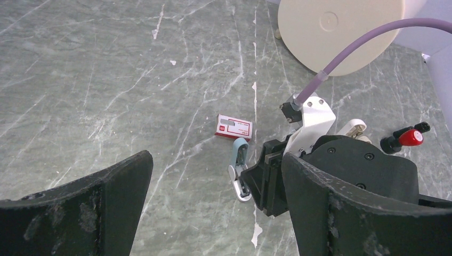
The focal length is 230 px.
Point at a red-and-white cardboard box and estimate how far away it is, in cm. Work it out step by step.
Position in the image: (234, 128)
Edges: (217, 124), (251, 131)
Apparent span = sqrt((251 - 217)**2 + (131 - 124)**2) = 35 px
True span ~ 6.6 cm
Distance = focal length * true span / apparent span = 230 * 6.6 / 35 = 43.4 cm
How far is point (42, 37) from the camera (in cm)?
40.6
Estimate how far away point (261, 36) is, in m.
0.568
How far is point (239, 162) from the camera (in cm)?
39.3
